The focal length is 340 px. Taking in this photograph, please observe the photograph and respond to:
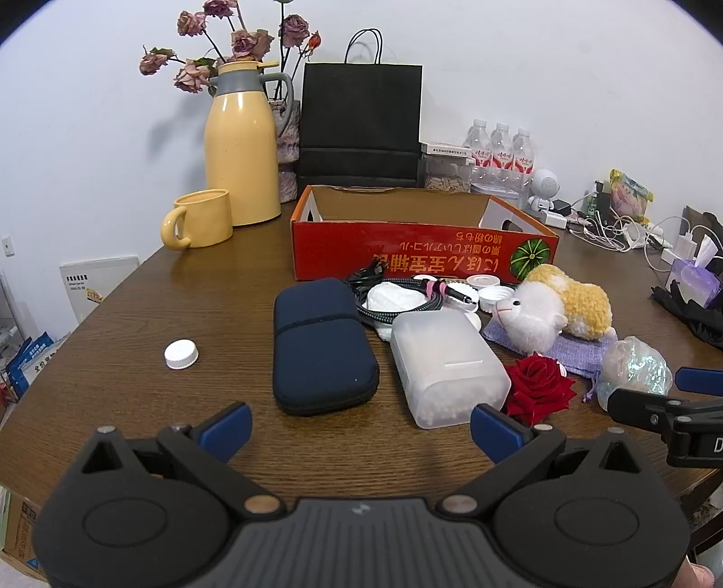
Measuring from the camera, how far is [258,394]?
9.20 inches

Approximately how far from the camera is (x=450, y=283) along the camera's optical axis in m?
0.346

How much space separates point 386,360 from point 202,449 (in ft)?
0.668

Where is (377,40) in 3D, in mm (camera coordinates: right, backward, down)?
(35, -572, -668)

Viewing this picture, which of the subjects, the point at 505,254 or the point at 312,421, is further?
the point at 505,254

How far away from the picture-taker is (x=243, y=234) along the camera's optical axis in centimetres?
53.4

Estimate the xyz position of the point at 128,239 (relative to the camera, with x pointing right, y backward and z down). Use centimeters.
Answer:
(-73.6, -84.5, -27.5)

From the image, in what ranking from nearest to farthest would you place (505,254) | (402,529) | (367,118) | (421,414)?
(402,529), (421,414), (505,254), (367,118)

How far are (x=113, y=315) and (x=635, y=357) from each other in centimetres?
51.7

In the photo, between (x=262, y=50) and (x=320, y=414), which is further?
(x=262, y=50)

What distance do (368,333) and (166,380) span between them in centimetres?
18.1

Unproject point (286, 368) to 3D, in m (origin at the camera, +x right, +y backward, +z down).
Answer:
(-0.052, -0.225, 0.029)

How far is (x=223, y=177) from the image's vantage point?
51.3cm

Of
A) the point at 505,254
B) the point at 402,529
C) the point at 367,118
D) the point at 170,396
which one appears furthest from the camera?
the point at 367,118

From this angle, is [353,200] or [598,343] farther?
[353,200]

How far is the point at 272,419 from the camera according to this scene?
0.216 metres

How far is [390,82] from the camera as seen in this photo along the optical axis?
0.564m

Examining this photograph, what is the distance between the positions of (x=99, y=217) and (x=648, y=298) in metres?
1.419

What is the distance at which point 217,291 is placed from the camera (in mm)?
364

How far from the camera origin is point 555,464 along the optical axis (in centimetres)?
8.0

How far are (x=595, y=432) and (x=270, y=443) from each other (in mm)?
236

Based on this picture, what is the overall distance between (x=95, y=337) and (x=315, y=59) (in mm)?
752

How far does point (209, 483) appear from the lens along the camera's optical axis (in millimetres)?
65
